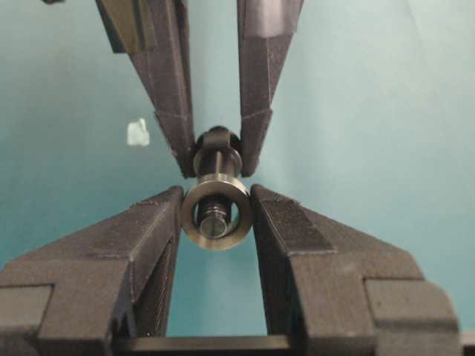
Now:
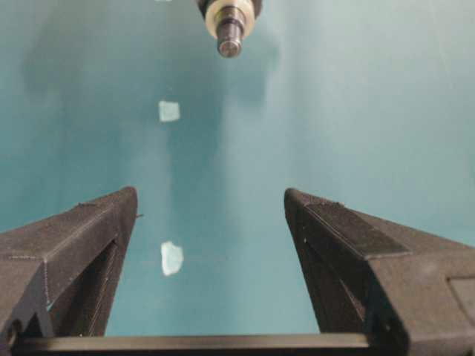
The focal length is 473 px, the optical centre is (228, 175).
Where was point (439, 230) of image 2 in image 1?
out of view
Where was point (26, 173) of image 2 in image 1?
out of view
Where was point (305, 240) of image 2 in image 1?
on the gripper
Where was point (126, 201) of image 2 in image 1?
on the gripper
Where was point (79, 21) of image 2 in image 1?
[28, 169]
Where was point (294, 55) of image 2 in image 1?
hidden
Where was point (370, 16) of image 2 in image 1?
[390, 167]
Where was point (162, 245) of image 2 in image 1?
out of view
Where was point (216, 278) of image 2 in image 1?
out of view
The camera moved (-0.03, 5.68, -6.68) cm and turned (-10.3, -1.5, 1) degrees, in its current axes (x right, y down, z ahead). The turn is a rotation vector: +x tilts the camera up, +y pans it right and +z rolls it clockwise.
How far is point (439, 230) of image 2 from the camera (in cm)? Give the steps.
In image 1: out of view, so can't triangulate
Depth by eye ≈ 28.4 cm
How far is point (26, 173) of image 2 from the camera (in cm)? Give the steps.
In image 1: out of view, so can't triangulate
Depth by eye ≈ 28.3 cm
